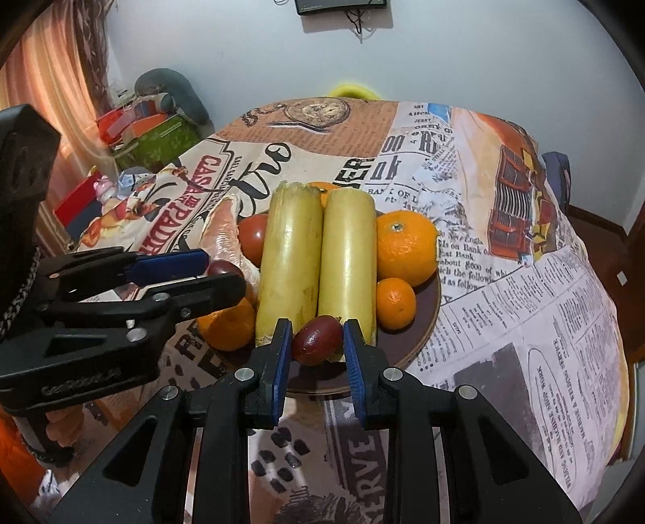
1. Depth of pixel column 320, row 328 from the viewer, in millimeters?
113 millimeters
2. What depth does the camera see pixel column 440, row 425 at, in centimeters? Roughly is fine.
6 centimeters
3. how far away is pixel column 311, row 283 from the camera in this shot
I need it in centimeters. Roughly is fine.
15 centimeters
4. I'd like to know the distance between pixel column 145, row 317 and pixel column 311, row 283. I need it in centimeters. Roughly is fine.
9 centimeters
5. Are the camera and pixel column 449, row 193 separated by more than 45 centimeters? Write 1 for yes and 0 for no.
0
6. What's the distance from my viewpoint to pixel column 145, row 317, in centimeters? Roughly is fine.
8 centimeters
